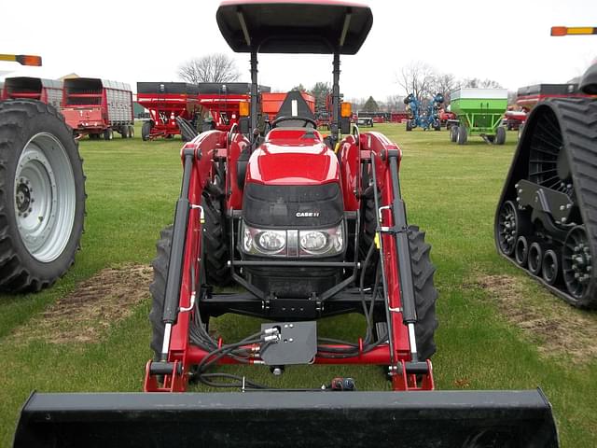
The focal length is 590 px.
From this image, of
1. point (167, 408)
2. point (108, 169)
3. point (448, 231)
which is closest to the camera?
point (167, 408)

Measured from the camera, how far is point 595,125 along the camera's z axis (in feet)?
15.3

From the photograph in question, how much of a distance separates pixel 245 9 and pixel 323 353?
2.34 m

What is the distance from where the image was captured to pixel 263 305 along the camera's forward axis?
128 inches

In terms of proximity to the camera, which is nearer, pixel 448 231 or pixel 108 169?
pixel 448 231

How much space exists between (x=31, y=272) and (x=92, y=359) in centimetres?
126

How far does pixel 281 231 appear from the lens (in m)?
3.19

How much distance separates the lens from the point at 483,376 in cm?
350

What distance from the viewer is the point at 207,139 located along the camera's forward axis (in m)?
3.81

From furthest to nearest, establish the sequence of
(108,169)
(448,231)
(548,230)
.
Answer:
(108,169), (448,231), (548,230)

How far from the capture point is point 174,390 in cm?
263

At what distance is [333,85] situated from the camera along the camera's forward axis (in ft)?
15.3

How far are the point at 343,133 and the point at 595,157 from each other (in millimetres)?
1928

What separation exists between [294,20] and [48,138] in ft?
8.17

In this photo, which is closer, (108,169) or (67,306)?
(67,306)

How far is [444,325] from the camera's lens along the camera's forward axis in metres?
4.30

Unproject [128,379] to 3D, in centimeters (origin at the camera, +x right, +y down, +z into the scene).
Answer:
(-99, 91, 342)

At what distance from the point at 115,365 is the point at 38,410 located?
1750 millimetres

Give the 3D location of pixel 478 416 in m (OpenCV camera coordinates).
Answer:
(0.60, 0.65, 1.97)

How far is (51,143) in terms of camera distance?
206 inches

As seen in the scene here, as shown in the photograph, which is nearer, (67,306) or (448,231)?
(67,306)

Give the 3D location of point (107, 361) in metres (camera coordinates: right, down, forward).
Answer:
(-1.20, 0.86, 3.68)

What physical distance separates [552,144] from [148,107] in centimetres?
2123
